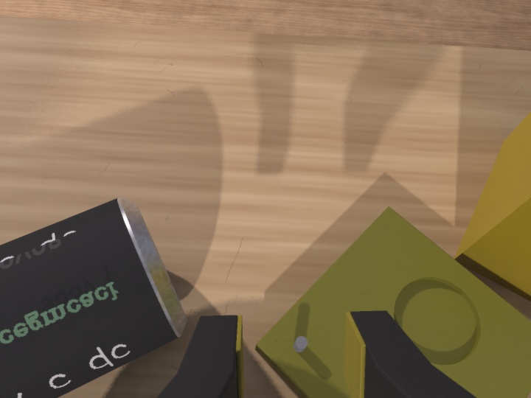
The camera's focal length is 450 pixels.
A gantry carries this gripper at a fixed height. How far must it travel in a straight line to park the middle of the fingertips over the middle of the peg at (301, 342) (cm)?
1.0

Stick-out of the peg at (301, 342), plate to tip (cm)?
0.8

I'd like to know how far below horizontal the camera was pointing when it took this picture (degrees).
63

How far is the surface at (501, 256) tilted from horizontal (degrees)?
90

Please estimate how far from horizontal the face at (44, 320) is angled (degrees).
25

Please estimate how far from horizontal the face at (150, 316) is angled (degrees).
52

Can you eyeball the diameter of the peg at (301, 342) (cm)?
0.4

